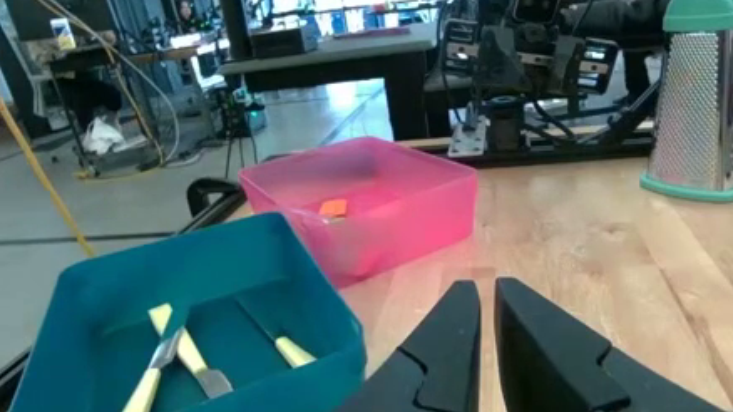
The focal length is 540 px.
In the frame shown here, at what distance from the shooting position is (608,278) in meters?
0.431

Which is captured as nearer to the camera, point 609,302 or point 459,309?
point 459,309

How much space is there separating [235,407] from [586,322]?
250 millimetres

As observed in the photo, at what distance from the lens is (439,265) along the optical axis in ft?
1.661

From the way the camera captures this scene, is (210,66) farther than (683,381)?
Yes

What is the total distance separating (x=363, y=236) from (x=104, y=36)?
169.56 inches

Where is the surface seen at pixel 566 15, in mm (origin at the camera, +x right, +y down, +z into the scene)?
(214, -203, 556)

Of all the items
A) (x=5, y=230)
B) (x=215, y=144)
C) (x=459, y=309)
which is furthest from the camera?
(x=215, y=144)

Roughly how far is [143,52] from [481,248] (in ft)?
14.290

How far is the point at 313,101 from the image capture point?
5.243 meters

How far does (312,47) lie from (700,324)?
3.147 feet

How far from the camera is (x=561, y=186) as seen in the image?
0.632 m

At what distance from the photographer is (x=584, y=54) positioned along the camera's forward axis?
0.551 metres

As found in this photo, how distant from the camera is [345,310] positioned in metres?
0.337

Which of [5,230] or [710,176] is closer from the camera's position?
[710,176]

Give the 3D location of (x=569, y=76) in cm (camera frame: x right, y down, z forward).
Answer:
(21.6, -13.8, 55.4)

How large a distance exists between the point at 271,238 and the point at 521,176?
1.139 ft

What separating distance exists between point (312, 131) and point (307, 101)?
44.10 inches

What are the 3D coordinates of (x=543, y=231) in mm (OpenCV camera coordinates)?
(179, 26, 531)

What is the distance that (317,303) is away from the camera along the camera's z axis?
16.60 inches

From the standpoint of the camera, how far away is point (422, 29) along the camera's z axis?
1234 millimetres

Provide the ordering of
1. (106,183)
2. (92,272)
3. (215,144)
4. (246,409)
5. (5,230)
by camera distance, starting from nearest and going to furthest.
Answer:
(246,409) < (92,272) < (5,230) < (106,183) < (215,144)

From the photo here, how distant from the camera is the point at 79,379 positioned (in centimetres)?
41.1
